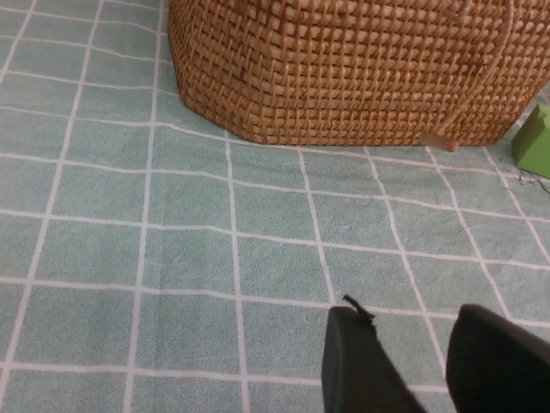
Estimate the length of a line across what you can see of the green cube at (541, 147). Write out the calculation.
Actual size: about 5.1 cm
Opposite edges: (541, 103), (541, 176)
Apparent size = 176 - 103 = 73 px
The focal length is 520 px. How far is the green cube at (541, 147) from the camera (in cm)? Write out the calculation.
Depth = focal length * actual size / apparent size = 520 * 5.1 / 73 = 36.3 cm
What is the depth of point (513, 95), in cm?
34.4
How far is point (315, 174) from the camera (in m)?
0.323
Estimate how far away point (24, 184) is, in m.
0.268
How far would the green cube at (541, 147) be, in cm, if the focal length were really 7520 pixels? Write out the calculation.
Depth = focal length * actual size / apparent size = 7520 * 5.1 / 73 = 525.4 cm
